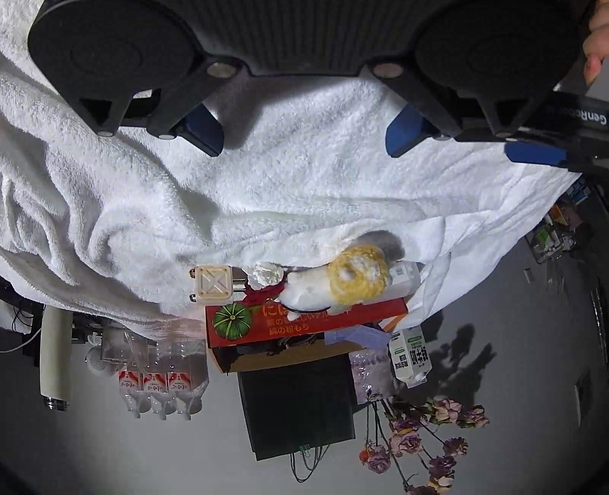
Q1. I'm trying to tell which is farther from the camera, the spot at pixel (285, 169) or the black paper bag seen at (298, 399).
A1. The black paper bag seen at (298, 399)

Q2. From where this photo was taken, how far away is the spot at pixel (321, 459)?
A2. 54.4 centimetres

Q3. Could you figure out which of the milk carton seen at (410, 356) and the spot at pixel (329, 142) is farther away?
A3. The milk carton seen at (410, 356)

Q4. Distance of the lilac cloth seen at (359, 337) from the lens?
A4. 56.5 centimetres

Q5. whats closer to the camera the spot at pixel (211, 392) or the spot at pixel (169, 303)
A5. The spot at pixel (169, 303)

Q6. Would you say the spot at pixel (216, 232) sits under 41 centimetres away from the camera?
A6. Yes

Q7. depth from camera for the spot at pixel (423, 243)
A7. 32.4 centimetres

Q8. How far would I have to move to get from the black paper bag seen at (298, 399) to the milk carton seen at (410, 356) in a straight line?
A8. 29.4 centimetres

